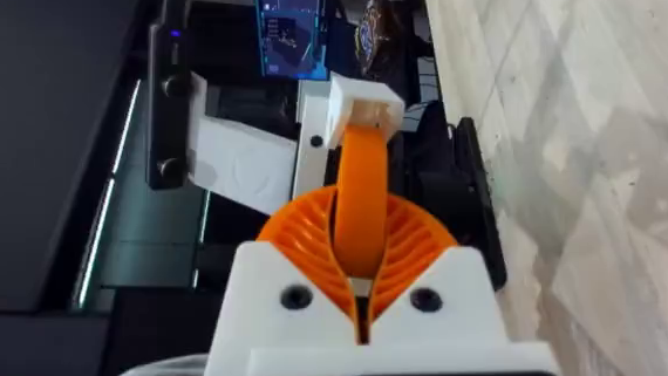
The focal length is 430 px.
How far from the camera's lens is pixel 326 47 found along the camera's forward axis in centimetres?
191.2

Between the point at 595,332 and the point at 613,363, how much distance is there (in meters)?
0.021

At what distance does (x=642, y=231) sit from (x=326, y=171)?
0.626ft

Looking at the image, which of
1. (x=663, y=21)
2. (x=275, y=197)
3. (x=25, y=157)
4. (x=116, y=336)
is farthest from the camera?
(x=25, y=157)

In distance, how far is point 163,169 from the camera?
32.9 centimetres

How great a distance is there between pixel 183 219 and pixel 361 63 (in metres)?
3.325

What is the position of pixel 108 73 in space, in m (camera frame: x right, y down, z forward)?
(-1.356, -0.693, 2.623)

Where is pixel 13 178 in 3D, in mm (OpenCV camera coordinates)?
(-1620, -48, 2225)

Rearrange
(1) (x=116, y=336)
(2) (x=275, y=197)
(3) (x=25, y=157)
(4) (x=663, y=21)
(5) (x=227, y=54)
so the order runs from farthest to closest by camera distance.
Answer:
(5) (x=227, y=54)
(3) (x=25, y=157)
(1) (x=116, y=336)
(2) (x=275, y=197)
(4) (x=663, y=21)

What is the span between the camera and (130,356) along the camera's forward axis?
161.4 centimetres

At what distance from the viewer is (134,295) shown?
1703mm

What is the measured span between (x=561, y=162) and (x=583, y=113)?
0.040m

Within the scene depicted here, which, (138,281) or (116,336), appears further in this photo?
(138,281)

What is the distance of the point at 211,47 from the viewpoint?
3.242 meters

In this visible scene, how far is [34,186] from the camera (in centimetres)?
222.6

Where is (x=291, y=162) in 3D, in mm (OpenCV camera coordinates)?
(-30, -18, 307)

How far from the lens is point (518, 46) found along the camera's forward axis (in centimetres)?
39.1

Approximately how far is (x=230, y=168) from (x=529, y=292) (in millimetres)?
260

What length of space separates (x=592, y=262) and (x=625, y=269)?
2.8cm

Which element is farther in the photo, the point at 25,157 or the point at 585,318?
the point at 25,157

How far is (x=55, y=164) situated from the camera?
2.300 metres

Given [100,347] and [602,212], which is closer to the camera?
[602,212]

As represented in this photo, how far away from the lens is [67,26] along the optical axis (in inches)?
106.70
